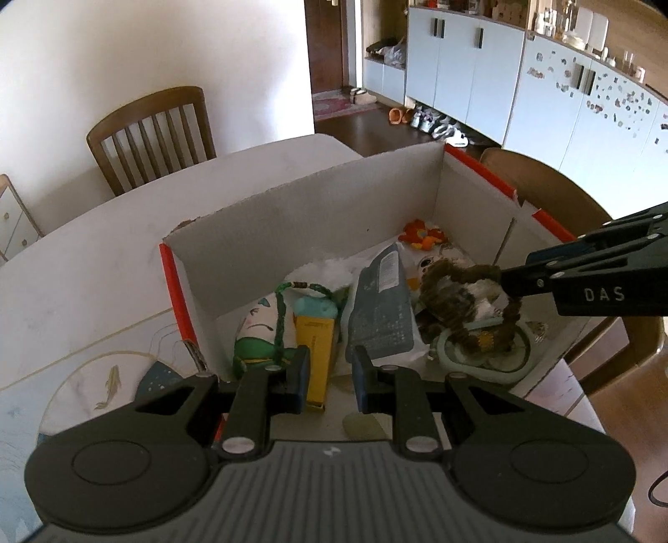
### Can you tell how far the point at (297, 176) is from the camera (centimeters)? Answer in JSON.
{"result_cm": 43.8}

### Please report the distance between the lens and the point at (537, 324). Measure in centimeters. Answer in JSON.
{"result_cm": 22.5}

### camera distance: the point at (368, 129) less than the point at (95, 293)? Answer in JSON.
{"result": false}

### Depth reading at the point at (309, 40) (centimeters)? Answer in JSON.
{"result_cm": 222.2}

